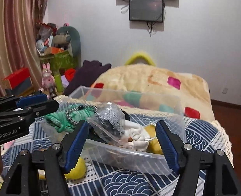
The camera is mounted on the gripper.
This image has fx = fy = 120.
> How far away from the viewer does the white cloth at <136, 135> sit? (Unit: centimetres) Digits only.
18.3
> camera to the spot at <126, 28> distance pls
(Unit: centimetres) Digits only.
132.3
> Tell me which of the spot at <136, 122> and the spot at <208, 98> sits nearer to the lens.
spot at <136, 122>
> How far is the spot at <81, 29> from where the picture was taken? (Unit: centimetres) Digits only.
149.3
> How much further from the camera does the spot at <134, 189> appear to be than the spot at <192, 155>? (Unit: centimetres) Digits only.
9.3
